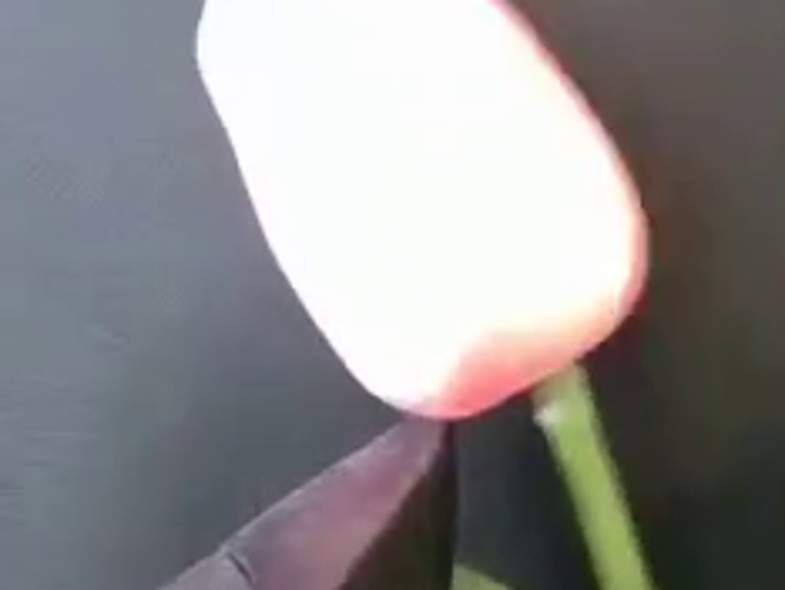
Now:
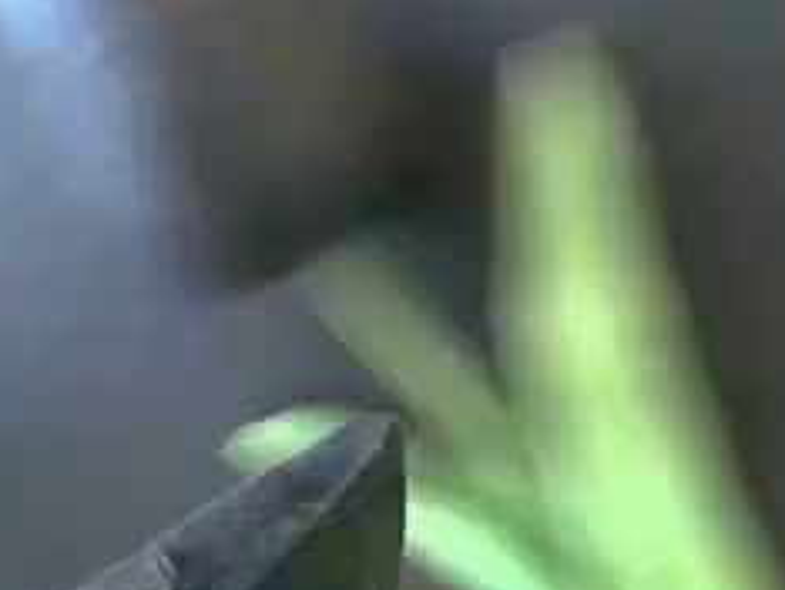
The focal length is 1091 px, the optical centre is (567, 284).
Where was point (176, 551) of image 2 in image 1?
on the gripper
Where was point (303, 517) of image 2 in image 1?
on the gripper
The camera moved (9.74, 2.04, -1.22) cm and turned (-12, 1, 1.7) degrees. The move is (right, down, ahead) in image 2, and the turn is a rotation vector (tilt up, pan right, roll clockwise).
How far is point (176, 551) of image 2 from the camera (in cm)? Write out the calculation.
Match in image 1: it moves with the camera, so can't triangulate
Estimated depth ≈ 7.3 cm
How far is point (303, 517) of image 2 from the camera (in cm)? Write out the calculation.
Match in image 1: it moves with the camera, so can't triangulate
Estimated depth ≈ 7.9 cm
